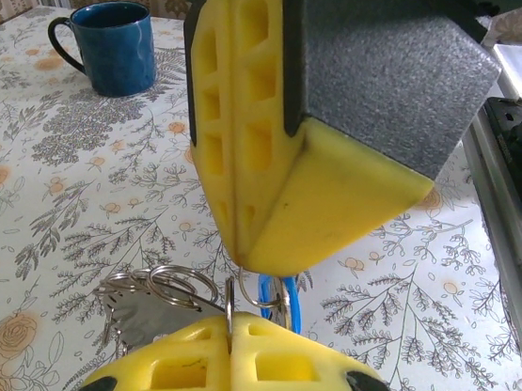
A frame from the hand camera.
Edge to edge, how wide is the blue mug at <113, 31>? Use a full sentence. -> For the blue mug at <113, 31>, the width is 115 mm.
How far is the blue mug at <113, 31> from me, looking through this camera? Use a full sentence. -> The blue mug at <113, 31> is at a depth of 383 mm.
